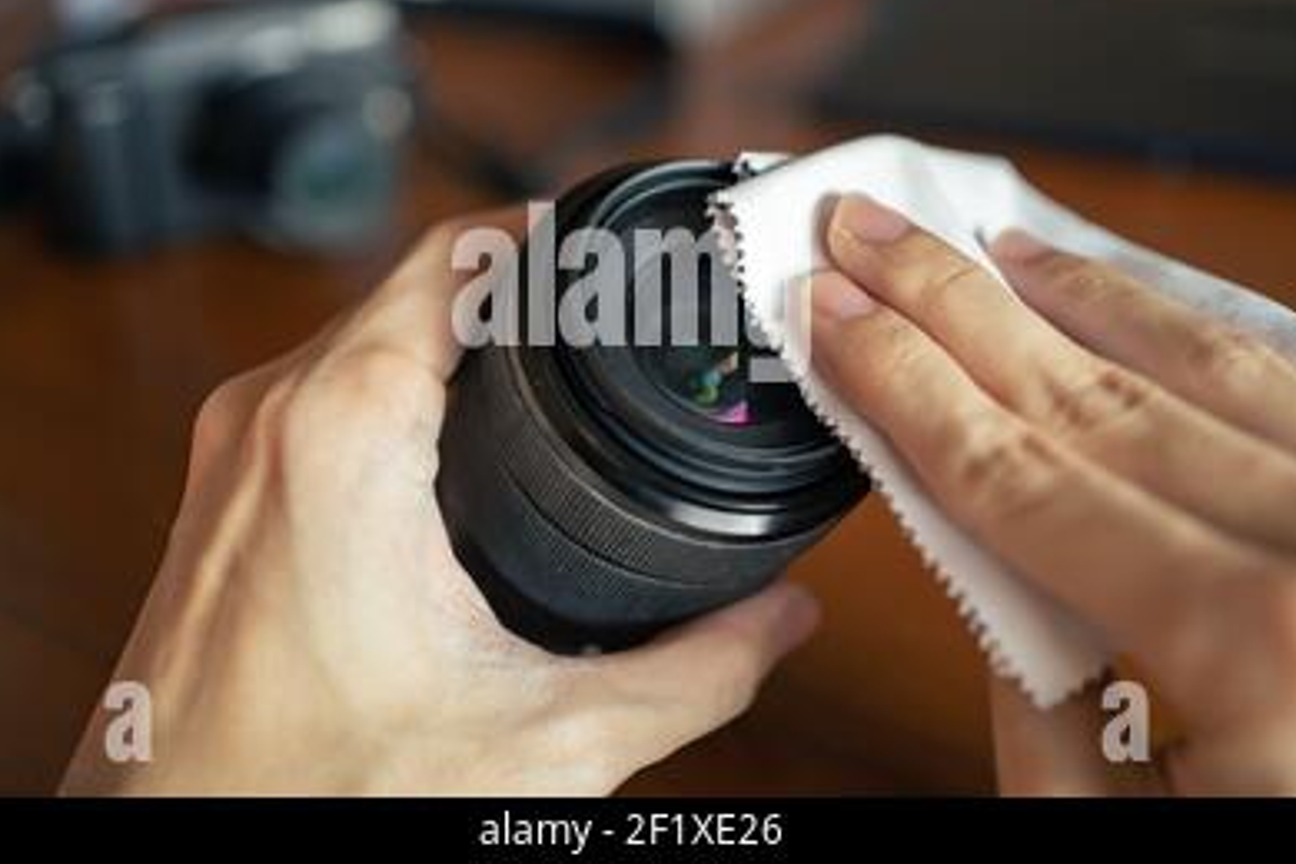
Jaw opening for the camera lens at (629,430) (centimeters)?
7.7 cm

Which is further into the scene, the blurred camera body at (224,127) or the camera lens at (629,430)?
the blurred camera body

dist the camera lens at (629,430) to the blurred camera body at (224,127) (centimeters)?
29.2 cm

